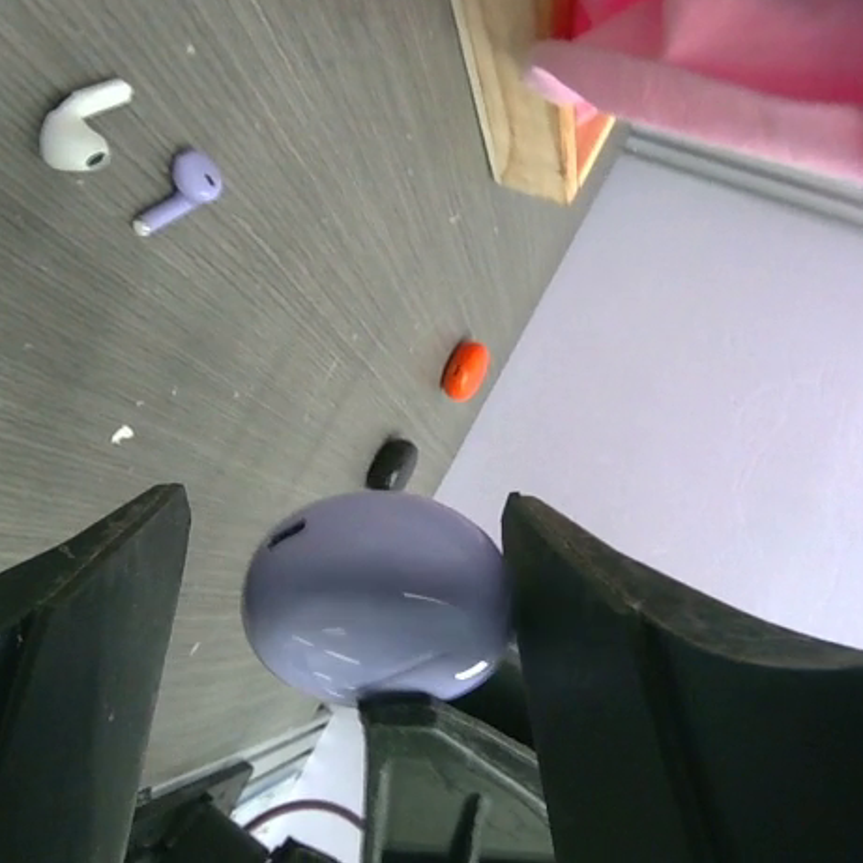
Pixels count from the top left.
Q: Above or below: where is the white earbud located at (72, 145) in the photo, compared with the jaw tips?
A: Above.
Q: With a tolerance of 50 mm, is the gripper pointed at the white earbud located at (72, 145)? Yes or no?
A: No.
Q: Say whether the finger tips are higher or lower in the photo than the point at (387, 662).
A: Higher.
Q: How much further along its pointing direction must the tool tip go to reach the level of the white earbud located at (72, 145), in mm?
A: Approximately 85 mm.
